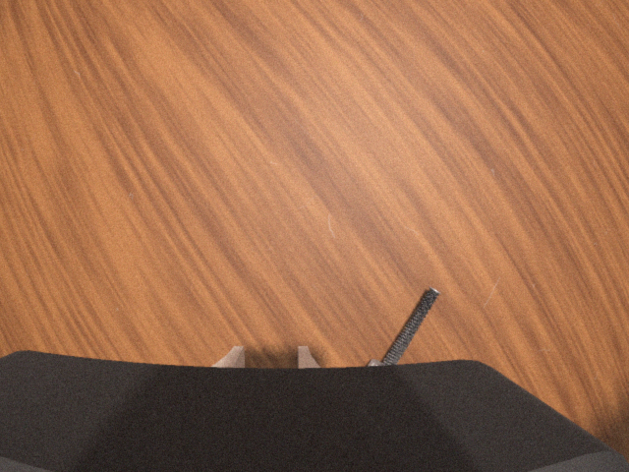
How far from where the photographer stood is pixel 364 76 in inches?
6.55

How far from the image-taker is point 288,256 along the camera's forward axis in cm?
16.5

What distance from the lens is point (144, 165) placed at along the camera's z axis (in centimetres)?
16.8

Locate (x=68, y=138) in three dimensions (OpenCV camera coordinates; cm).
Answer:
(-12.4, -5.0, 17.0)

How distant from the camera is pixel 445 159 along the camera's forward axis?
164 millimetres

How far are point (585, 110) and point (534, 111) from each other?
33 millimetres

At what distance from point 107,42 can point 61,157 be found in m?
0.065

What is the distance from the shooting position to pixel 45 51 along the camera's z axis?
172mm

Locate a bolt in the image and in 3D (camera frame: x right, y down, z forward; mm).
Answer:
(409, 330), at (38, 38, 154)

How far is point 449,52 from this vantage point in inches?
6.52

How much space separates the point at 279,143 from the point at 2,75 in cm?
18.1

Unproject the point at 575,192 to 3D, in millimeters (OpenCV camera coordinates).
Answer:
(126, -21, 162)

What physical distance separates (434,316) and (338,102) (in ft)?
0.331

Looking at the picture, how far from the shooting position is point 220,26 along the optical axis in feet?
0.555

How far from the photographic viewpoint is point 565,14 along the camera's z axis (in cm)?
16.4
